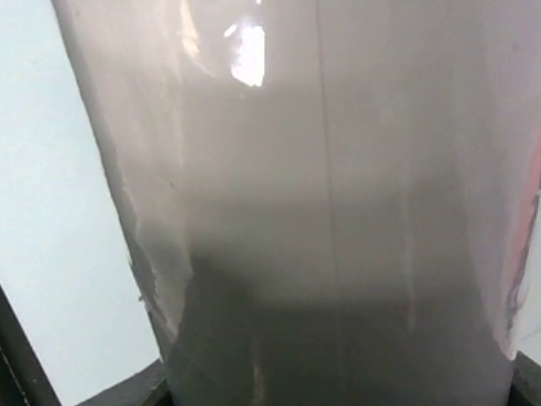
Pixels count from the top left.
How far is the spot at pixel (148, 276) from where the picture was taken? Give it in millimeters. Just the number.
82

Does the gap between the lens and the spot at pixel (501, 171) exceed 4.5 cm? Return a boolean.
True

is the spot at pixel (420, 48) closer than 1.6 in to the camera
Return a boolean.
False

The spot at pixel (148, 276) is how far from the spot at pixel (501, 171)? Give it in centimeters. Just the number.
5

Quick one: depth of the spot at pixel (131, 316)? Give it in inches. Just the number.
11

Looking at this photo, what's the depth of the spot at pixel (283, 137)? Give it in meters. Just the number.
0.06

